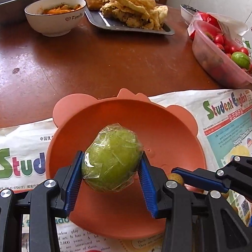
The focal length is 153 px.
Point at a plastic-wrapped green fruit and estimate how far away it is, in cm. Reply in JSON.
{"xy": [111, 157], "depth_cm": 9.7}
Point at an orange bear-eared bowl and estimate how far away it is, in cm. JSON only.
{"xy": [159, 119], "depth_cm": 16.2}
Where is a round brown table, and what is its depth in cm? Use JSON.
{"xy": [60, 68], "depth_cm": 20.1}
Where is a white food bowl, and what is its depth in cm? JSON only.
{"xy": [56, 17], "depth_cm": 18.5}
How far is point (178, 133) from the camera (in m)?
0.16
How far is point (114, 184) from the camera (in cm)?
9.4
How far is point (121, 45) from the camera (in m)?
0.25
